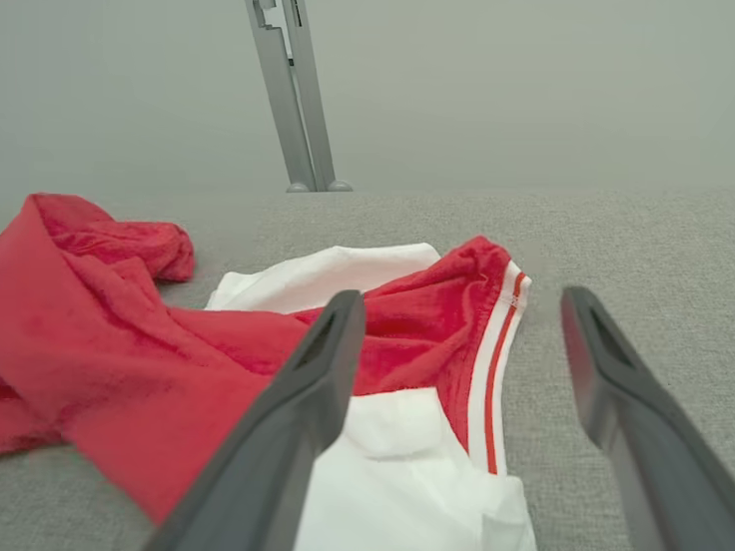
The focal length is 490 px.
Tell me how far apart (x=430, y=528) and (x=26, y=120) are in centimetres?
90.0

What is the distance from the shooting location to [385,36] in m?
0.659

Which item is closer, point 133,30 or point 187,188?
point 133,30

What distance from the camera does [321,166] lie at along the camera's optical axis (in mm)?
783

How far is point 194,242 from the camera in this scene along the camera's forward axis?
38.8 centimetres

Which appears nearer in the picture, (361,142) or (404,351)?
(404,351)

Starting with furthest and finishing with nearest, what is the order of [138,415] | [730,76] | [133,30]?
[133,30] → [730,76] → [138,415]

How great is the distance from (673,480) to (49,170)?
0.982m

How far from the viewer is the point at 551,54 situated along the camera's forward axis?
2.076 feet

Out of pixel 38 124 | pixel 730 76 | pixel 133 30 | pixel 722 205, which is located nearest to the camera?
pixel 722 205

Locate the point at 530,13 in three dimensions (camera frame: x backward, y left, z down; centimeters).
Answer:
(-61.1, -21.2, -34.4)

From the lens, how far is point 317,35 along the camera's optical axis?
67.5 centimetres

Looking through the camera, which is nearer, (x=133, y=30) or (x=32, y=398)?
(x=32, y=398)

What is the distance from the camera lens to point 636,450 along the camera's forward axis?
66mm

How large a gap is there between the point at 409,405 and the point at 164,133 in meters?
0.723

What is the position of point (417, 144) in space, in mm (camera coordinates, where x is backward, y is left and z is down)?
(-736, -77, -198)

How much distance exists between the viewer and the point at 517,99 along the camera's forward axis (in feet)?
2.210

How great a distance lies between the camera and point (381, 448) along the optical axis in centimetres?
18.6

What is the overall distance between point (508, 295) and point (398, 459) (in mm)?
122

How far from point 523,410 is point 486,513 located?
65 mm

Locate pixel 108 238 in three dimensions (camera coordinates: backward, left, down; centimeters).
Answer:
(-31.6, 15.1, -2.2)

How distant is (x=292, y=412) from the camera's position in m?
0.079

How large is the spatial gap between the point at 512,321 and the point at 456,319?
0.106 ft
